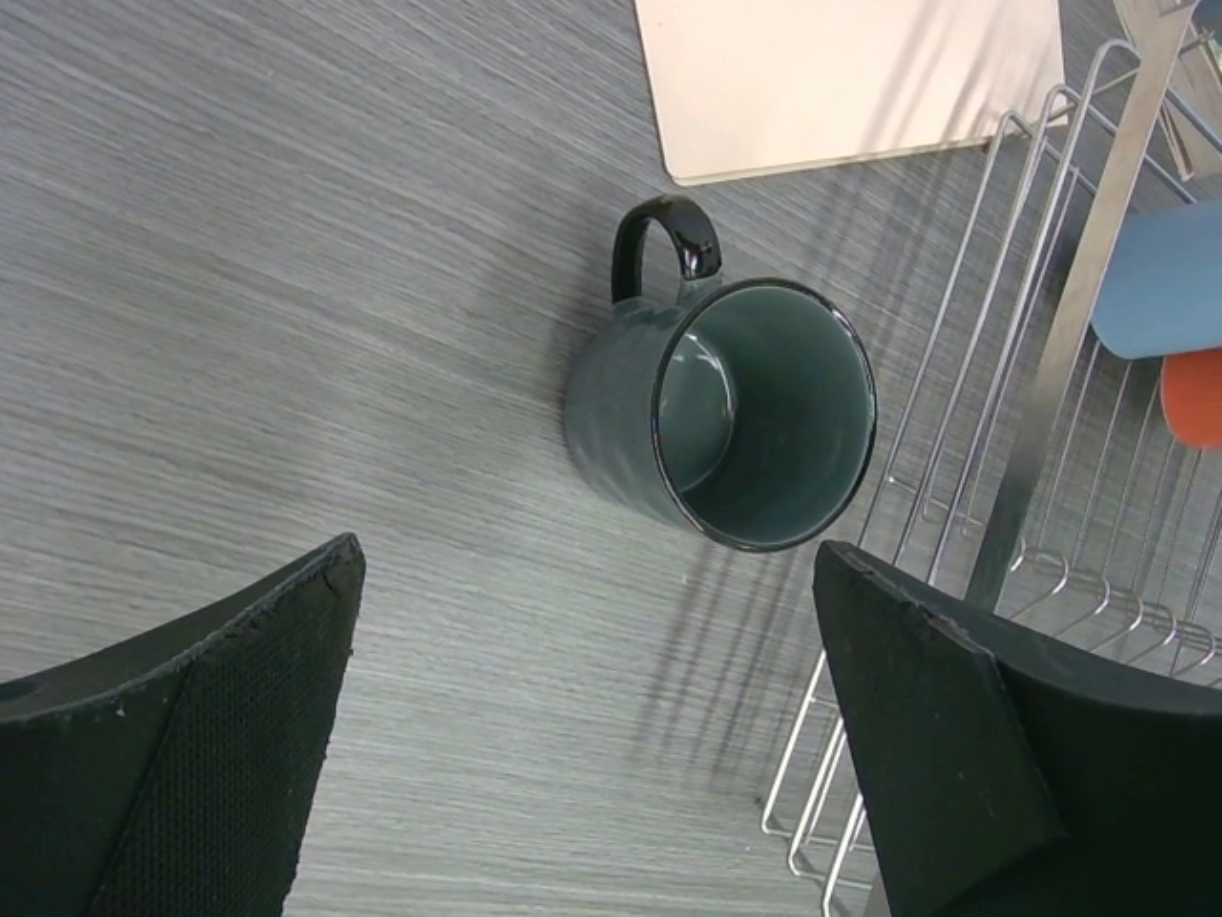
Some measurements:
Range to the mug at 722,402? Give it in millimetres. About 328 mm
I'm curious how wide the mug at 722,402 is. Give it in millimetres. About 105 mm
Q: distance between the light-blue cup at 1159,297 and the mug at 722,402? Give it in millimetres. About 234 mm
